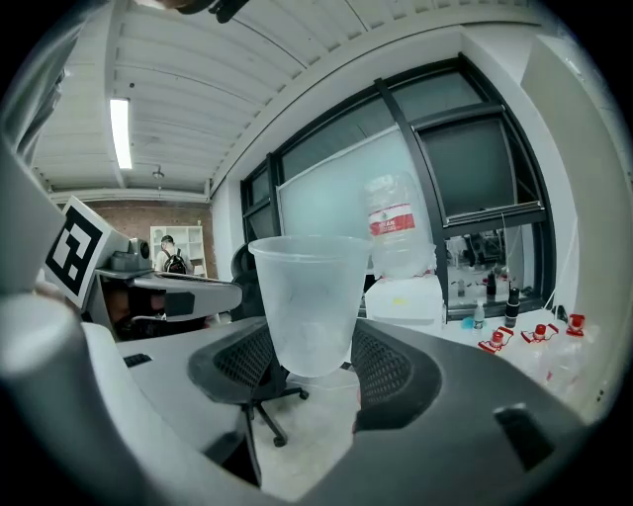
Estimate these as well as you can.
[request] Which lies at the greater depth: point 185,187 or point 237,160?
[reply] Point 185,187.
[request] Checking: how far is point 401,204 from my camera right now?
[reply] ~0.51 m.
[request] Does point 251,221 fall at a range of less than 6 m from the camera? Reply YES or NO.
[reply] YES.
